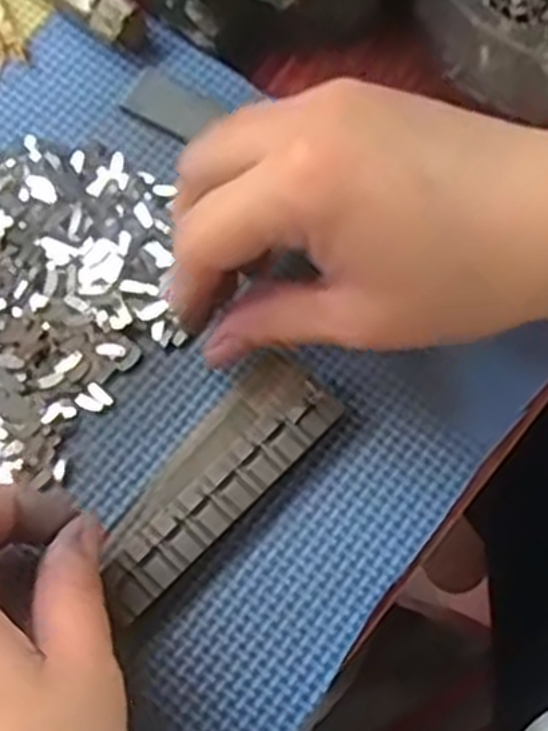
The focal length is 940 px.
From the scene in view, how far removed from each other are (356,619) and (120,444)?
0.319 feet

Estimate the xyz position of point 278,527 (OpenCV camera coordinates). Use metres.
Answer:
(0.002, 0.054, 0.300)

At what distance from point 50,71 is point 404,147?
179 millimetres

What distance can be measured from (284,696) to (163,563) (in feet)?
0.183

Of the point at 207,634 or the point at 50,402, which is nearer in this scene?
the point at 207,634

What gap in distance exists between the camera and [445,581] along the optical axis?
85.2 cm

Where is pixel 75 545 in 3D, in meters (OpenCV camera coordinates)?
(-0.056, 0.052, 0.264)

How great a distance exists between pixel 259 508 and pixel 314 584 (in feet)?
0.100

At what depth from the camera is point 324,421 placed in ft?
1.006

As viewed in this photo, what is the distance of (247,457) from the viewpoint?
0.299 m

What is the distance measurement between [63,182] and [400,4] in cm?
14.8

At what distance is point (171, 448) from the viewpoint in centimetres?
31.4

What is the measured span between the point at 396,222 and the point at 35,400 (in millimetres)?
137

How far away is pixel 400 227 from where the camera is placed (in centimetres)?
25.0

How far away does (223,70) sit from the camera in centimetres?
37.5

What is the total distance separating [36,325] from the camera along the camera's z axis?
1.055 ft

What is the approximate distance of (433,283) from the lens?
259 millimetres

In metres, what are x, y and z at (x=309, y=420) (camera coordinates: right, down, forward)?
(0.012, 0.019, 0.305)

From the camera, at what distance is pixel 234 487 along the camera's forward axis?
0.296 m
